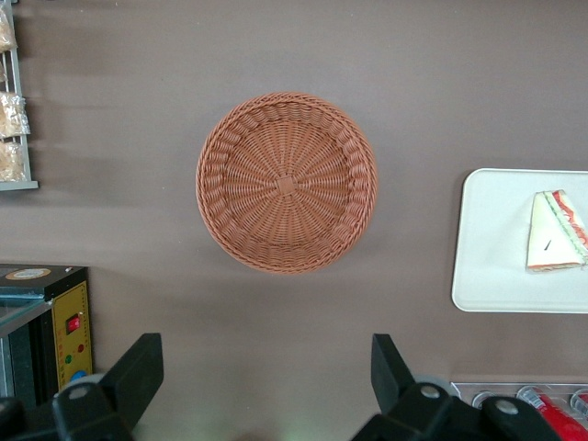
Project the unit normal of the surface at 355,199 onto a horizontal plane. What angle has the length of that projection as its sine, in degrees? 51°
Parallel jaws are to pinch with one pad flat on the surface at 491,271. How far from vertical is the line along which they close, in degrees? 0°
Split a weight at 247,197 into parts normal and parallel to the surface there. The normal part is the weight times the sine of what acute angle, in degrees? 89°
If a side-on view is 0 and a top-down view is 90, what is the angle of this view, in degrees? 81°
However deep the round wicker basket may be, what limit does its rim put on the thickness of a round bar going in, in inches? 11 in
